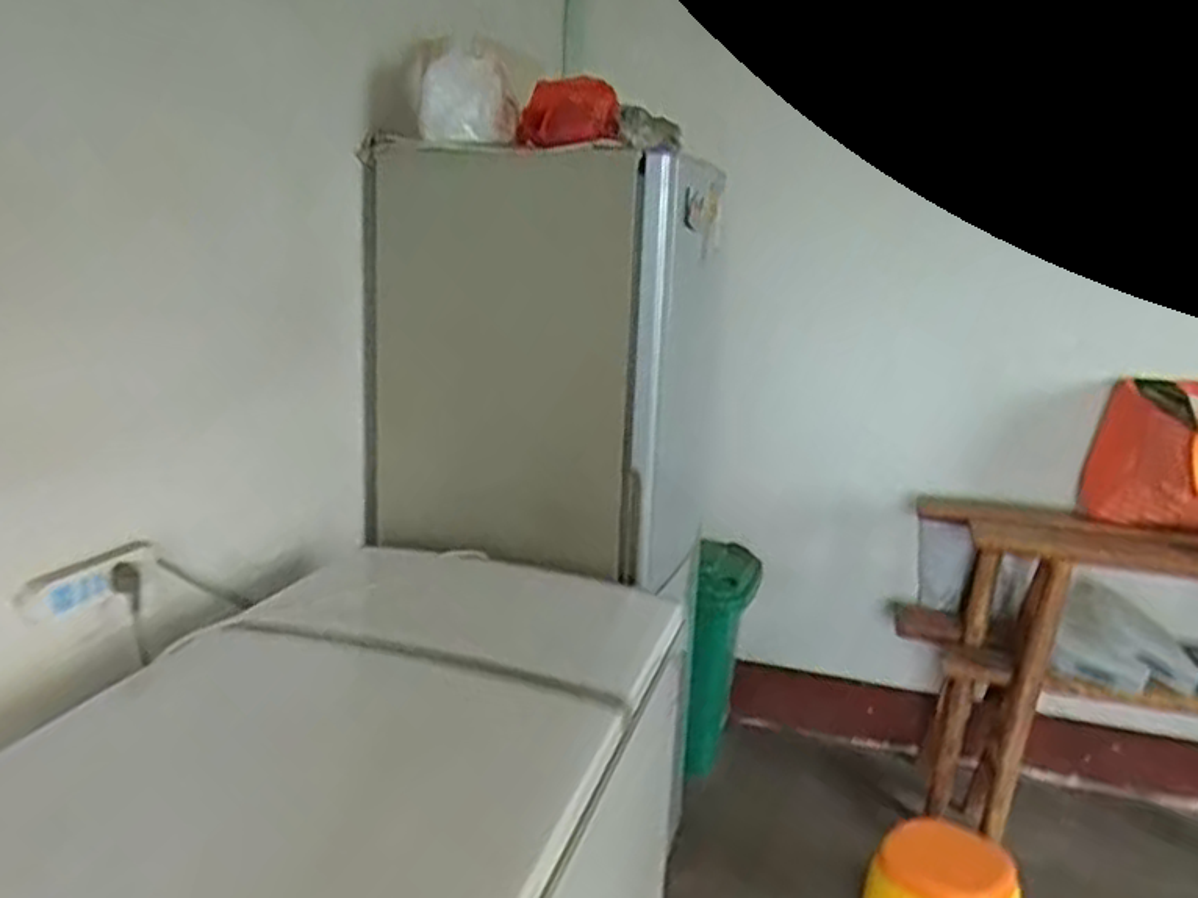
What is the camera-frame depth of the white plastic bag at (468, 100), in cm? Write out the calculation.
Opposite edges: (415, 101), (518, 101)
Real size across the line of sight ≈ 18.2 cm
Size in the image = 518 - 415 = 103 px
Focal length ≈ 970 px
Depth = focal length * real size / size in the image = 970 * 18.2 / 103 = 171.4 cm
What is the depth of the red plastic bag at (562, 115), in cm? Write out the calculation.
Opposite edges: (519, 117), (620, 105)
Real size across the line of sight ≈ 17.8 cm
Size in the image = sqrt((620 - 519)^2 + (117 - 105)^2) = 102 px
Depth = focal length * real size / size in the image = 970 * 17.8 / 102 = 169.3 cm
